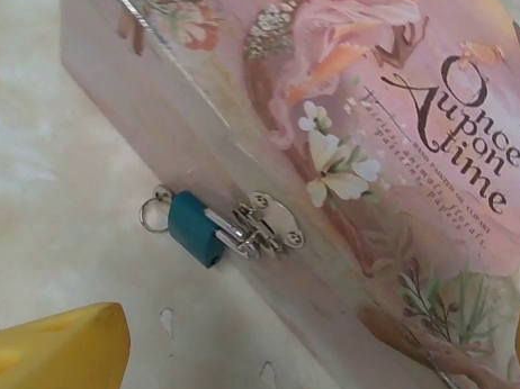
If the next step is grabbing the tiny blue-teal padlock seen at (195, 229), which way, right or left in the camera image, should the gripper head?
Left

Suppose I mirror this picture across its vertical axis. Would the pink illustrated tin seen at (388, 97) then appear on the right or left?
Left

